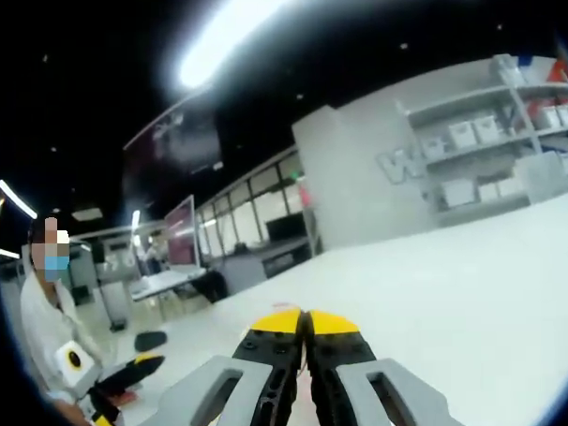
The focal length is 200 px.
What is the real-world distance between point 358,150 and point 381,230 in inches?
46.16

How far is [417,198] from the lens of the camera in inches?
82.55

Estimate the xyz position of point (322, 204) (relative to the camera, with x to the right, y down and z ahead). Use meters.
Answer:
(0.565, -0.124, 2.849)

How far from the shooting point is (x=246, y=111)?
8.781 feet

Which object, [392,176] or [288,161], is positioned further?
[288,161]

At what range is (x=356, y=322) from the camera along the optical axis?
0.308m

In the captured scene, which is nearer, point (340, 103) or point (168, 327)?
point (168, 327)

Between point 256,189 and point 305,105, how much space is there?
7.408 feet

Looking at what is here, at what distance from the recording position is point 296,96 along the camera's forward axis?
2500 millimetres

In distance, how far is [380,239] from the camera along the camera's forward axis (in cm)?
241.9

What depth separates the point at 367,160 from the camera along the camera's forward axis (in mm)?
2507

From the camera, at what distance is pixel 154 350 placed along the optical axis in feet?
0.963

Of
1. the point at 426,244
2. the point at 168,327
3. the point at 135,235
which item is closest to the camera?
the point at 168,327

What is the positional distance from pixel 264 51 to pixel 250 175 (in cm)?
307.9

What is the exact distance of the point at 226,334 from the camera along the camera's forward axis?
37.3cm

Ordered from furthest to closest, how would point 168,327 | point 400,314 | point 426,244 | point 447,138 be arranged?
point 447,138, point 426,244, point 168,327, point 400,314

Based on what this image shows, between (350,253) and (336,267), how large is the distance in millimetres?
241

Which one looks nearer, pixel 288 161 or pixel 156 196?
pixel 156 196

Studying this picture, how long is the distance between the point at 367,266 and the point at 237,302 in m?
0.471

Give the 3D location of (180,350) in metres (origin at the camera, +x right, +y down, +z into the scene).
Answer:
(-0.228, 0.287, 0.303)

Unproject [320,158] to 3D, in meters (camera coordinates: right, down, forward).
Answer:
(0.528, -0.812, 2.842)

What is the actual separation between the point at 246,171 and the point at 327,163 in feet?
7.737

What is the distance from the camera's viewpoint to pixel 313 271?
79.5cm
